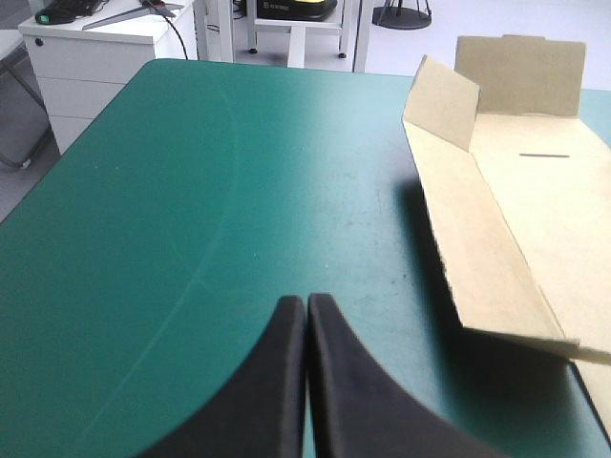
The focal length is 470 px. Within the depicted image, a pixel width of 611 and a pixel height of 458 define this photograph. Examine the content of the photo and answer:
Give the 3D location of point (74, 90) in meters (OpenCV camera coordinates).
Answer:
(-0.732, -0.373, 1.539)

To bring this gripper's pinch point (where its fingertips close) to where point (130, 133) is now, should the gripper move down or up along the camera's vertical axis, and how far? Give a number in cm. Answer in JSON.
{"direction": "up", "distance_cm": 11.8}

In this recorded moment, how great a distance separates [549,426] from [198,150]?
0.42 metres

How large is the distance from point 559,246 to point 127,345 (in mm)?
390

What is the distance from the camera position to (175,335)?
1.136 feet

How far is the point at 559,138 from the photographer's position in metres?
0.62

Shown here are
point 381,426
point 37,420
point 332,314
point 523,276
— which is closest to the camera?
point 381,426

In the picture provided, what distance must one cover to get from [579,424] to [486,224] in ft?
0.61

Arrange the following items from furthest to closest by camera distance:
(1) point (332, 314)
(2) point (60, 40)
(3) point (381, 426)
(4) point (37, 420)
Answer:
(2) point (60, 40) > (4) point (37, 420) > (1) point (332, 314) > (3) point (381, 426)

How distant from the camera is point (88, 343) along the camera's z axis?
1.104ft

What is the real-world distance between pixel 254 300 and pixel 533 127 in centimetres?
47.1

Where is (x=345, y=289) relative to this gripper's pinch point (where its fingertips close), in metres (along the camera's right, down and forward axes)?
(0.034, 0.039, 0.272)

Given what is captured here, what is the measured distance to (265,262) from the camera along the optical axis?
1.349ft

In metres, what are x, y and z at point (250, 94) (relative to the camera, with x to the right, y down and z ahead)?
(-0.073, -0.157, 0.670)

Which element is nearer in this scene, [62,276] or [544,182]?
[62,276]

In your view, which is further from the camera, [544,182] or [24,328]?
[544,182]

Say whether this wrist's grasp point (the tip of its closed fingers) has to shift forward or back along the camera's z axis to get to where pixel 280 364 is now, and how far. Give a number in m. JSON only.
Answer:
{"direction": "back", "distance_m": 0.036}

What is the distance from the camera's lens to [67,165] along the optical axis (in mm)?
505

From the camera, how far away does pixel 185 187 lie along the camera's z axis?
488mm

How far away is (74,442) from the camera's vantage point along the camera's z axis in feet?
0.93

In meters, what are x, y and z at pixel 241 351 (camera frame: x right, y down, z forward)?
(-0.044, 0.105, 0.340)

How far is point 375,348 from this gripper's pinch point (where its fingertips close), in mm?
246

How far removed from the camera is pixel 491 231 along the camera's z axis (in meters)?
0.44

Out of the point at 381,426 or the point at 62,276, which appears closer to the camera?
the point at 381,426

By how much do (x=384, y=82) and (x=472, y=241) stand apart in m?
0.39

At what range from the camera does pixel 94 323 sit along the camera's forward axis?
1.148 feet

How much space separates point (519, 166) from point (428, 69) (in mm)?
158
